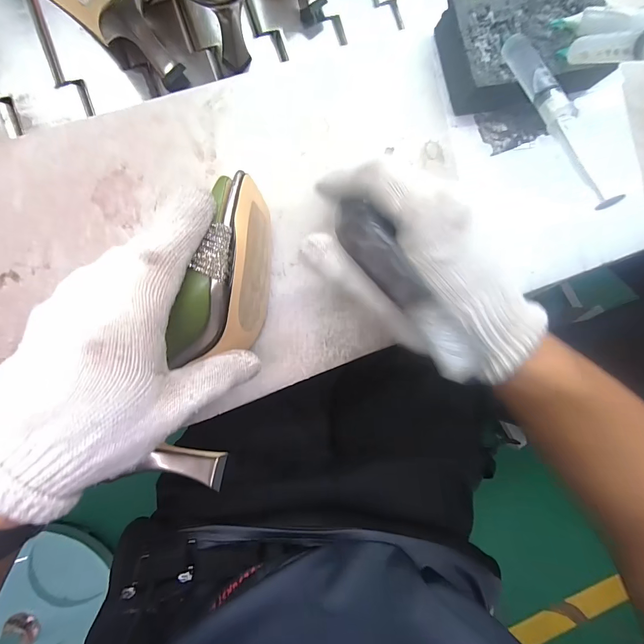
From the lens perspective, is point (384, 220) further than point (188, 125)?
No

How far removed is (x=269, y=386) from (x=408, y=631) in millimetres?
209

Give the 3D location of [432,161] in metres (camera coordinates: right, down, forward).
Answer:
(0.095, -0.139, 0.285)

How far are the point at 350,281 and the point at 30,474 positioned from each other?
18.4 cm

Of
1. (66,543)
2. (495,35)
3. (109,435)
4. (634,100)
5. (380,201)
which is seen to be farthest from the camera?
(66,543)

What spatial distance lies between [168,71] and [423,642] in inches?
19.82

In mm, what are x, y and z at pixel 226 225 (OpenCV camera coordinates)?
(-57, -57, 194)

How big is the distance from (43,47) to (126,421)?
1.198ft

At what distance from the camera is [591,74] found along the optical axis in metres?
0.284

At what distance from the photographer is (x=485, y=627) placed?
24.6cm

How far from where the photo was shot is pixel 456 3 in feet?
0.828

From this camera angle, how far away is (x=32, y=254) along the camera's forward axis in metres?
0.248

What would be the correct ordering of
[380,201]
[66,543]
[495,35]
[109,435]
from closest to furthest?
[109,435], [380,201], [495,35], [66,543]

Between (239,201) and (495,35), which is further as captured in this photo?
(495,35)

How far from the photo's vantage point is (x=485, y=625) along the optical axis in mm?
246

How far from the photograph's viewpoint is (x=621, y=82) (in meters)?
0.305

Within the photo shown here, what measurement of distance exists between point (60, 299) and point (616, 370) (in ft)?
2.580

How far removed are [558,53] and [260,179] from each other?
0.841ft

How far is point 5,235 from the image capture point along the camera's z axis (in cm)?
24.5

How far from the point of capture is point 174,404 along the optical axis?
18.5 centimetres

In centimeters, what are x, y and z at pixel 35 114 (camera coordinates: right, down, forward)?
(-26.2, -19.0, 29.5)

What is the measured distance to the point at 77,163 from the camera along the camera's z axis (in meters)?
0.248

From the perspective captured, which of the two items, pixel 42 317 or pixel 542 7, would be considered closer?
pixel 42 317
